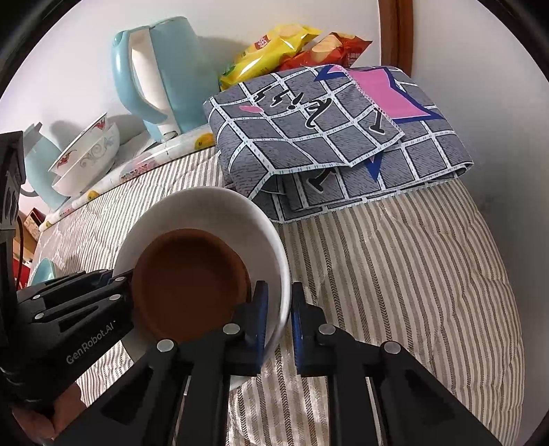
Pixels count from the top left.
Comparing how far pixel column 317, row 185 and pixel column 170, row 138 are from the camera, the nearer is pixel column 317, row 185.
The segment joining pixel column 373, row 174 and pixel column 317, row 185 has a length of 6 centimeters.
The actual distance between pixel column 102, row 167 and pixel column 170, row 138 is close to 17 centimeters.
Pixel column 147, row 88 and pixel column 227, row 107 are 14 centimeters apart.
Pixel column 351, row 166 is at a depth of 17 centimeters.
From where the picture was taken, pixel column 227, row 107 is about 20 centimeters away.
Pixel column 373, row 174 is at a depth of 18 centimeters.
Pixel column 102, row 167 lies at roughly 29 centimeters from the camera.
